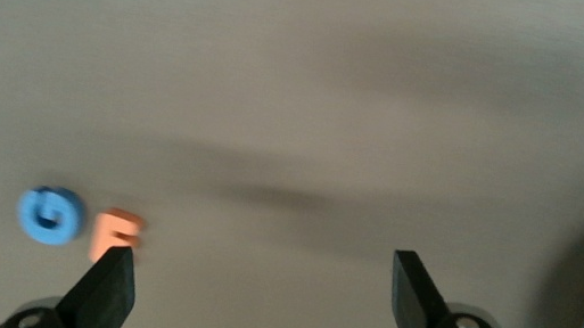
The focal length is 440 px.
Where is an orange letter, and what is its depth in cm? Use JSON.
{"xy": [117, 227], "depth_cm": 23.7}
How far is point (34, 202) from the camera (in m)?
0.24
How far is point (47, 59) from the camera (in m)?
0.22
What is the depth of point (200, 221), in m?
0.23
